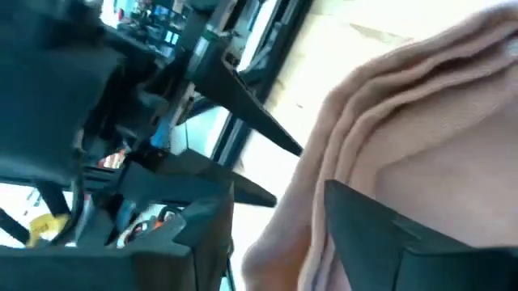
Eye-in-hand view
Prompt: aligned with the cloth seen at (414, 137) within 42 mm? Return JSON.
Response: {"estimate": false}

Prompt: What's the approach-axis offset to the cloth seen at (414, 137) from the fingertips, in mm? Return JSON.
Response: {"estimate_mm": 46}

